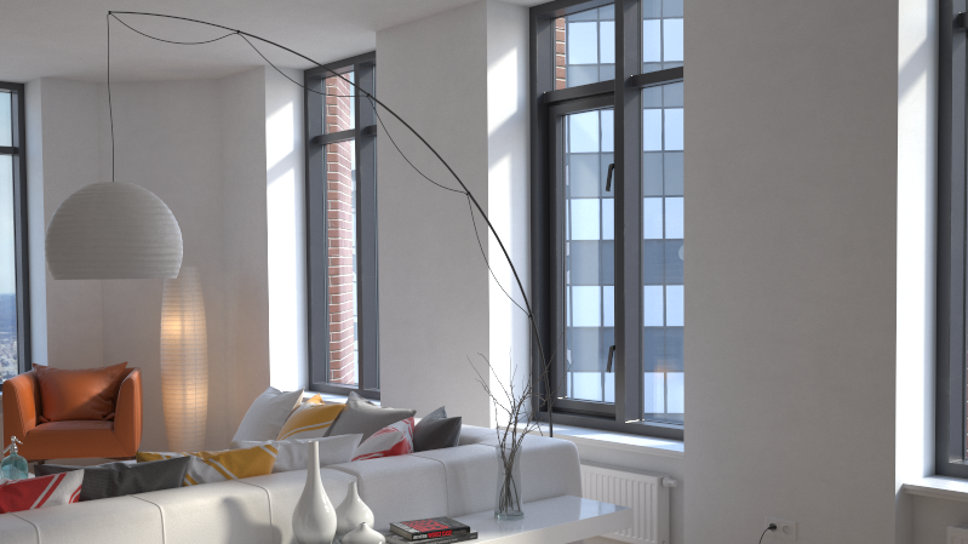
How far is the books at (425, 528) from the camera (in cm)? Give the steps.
Edges: (392, 533), (465, 524)
True span ≈ 27.1 cm
Apparent span = √((465 - 392)² + (533 - 524)²) = 74 px
Focal length ≈ 1070 px
Depth = focal length · true span / apparent span = 1070 · 27.1 / 74 = 391.9 cm
